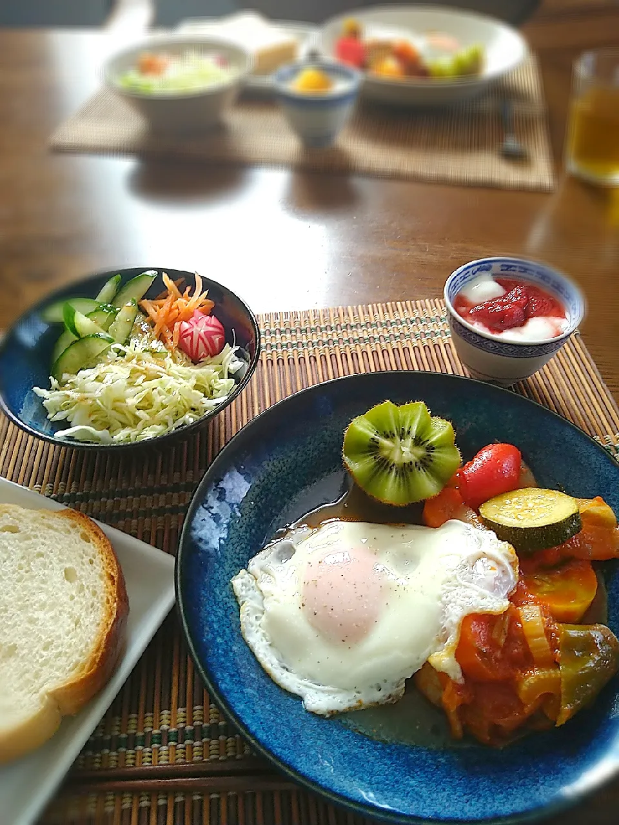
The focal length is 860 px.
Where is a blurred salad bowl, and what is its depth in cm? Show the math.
Pixel: (179, 80)
Edge pixels: (106, 82), (248, 73)
Span in pixels = sqrt((248 - 106)^2 + (82 - 73)^2) = 142 px
True span ≈ 12.4 cm
Distance = focal length * true span / span in pixels = 860 * 12.4 / 142 = 75.1 cm
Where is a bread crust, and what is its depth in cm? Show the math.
Pixel: (106, 628)
Edge pixels: (80, 709), (100, 527)
Span in pixels = sqrt((100 - 80)^2 + (709 - 527)^2) = 183 px
True span ≈ 9.1 cm
Distance = focal length * true span / span in pixels = 860 * 9.1 / 183 = 42.8 cm
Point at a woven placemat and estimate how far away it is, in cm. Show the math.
Pixel: (356, 147)
Edge pixels: (55, 135), (545, 139)
Span in pixels = sqrt((545 - 55)^2 + (139 - 135)^2) = 490 px
True span ≈ 42.6 cm
Distance = focal length * true span / span in pixels = 860 * 42.6 / 490 = 74.8 cm
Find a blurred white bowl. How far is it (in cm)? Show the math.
Pixel: (421, 24)
Edge pixels: (318, 44), (525, 55)
Span in pixels = sqrt((525 - 318)^2 + (55 - 44)^2) = 207 px
True span ≈ 19.8 cm
Distance = focal length * true span / span in pixels = 860 * 19.8 / 207 = 82.3 cm
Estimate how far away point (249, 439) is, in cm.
49.0
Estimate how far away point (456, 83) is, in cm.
74.9
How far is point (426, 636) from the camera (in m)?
0.44
